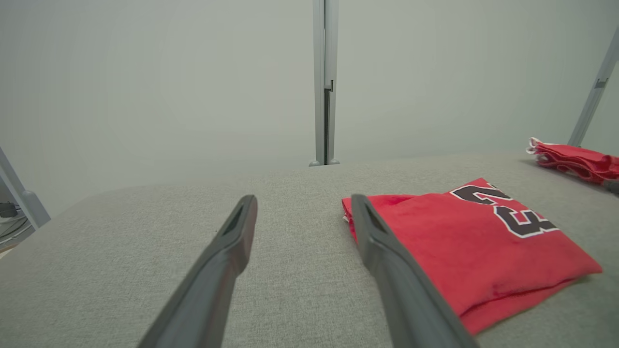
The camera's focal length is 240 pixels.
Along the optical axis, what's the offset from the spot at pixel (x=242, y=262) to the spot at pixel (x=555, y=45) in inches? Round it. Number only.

25

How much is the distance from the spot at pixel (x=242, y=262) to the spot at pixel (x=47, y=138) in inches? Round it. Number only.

38

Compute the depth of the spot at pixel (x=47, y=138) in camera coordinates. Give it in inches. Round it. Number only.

26

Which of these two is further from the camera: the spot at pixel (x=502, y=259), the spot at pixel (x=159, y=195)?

spot at pixel (x=159, y=195)

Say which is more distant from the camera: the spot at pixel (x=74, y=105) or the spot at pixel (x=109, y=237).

spot at pixel (x=74, y=105)

